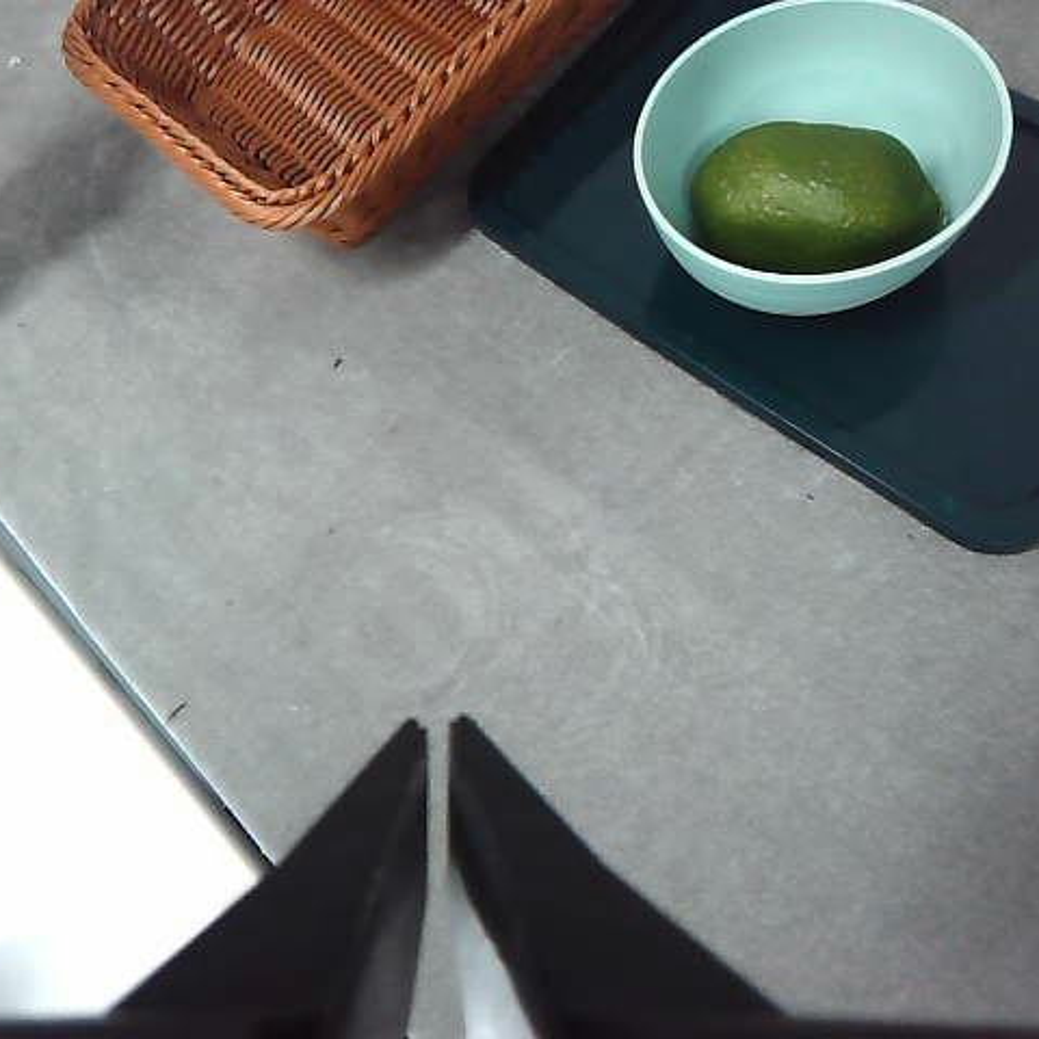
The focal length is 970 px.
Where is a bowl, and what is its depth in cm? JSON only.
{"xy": [698, 111], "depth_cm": 36.4}
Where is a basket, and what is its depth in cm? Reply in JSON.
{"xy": [310, 89], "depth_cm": 46.7}
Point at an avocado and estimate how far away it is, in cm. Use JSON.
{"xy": [810, 195], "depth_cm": 32.7}
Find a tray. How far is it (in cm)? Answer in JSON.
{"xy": [936, 390], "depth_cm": 34.5}
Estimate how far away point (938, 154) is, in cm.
34.4
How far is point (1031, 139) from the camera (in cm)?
37.2
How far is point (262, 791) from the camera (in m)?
0.357
